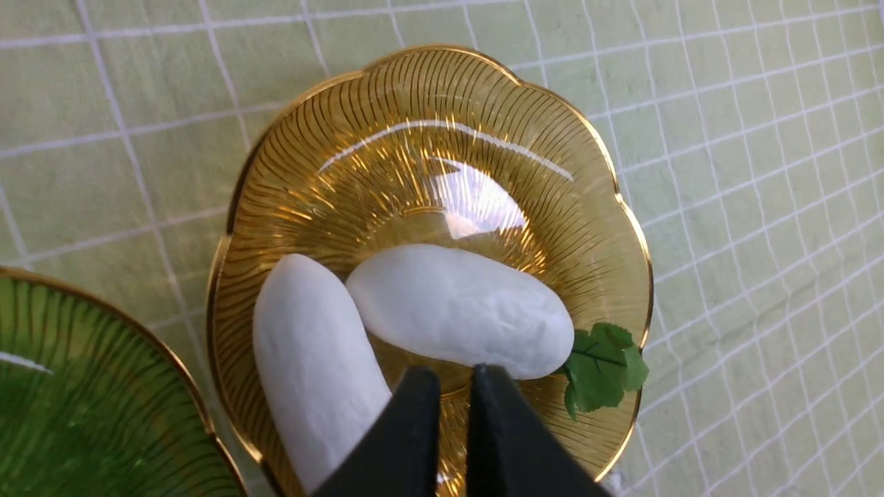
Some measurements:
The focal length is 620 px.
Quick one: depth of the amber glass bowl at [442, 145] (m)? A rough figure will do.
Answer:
approximately 0.33 m
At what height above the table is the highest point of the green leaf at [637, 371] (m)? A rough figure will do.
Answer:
approximately 0.04 m
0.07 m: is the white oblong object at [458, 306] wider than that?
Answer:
no
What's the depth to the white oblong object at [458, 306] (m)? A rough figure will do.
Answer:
approximately 0.28 m
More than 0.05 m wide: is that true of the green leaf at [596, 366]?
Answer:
no
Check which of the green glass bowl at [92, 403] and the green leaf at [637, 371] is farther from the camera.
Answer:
the green leaf
